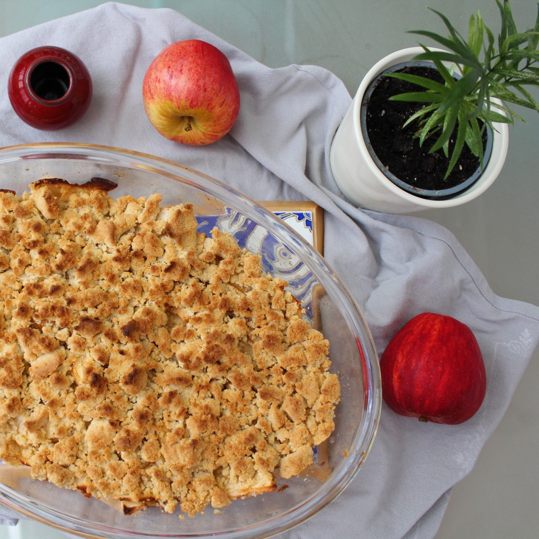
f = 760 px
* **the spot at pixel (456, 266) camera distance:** 59.6 centimeters
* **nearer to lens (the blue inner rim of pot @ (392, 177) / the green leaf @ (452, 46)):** The green leaf
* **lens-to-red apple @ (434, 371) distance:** 54.8 centimeters
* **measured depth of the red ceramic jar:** 55.8 centimeters
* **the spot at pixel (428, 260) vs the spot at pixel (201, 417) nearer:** The spot at pixel (201, 417)
